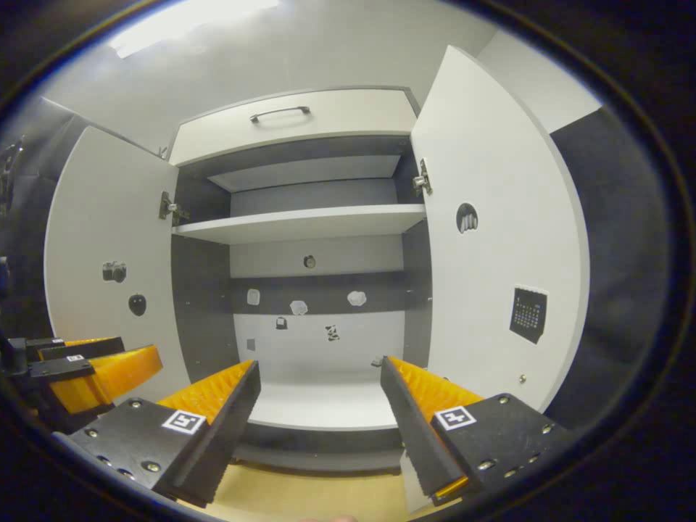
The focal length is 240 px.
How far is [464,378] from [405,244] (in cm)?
40.2

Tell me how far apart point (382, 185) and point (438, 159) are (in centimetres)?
33.4

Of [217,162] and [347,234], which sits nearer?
[217,162]

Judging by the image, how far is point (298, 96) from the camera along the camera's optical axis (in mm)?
349

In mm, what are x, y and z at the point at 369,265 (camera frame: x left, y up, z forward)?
(-58, -14, 627)

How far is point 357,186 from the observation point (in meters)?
0.627

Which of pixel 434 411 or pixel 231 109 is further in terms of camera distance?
pixel 231 109

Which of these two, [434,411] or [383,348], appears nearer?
[434,411]

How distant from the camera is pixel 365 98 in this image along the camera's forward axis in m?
0.357

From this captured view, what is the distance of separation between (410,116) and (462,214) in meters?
0.260

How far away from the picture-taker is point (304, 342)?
2.006 ft

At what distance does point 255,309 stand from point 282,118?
1.759 feet

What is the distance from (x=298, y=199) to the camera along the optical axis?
615 millimetres

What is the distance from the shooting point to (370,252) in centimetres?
62.8

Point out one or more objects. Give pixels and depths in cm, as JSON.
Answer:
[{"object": "shoe cabinet", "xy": [296, 117], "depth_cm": 34.7}]

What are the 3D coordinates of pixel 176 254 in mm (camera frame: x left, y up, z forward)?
(338, 16, 376)

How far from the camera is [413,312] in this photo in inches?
20.95

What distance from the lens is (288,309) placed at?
60.9cm
